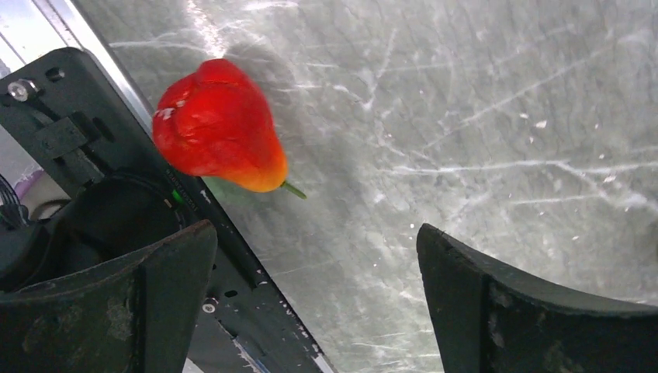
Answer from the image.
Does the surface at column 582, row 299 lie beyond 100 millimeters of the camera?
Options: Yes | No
No

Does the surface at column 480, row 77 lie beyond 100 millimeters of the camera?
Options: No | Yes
Yes

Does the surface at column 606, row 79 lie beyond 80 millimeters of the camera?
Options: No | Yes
Yes

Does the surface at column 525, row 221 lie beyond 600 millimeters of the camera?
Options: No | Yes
No

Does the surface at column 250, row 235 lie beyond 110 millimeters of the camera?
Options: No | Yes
Yes

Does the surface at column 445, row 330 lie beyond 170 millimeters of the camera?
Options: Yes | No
No

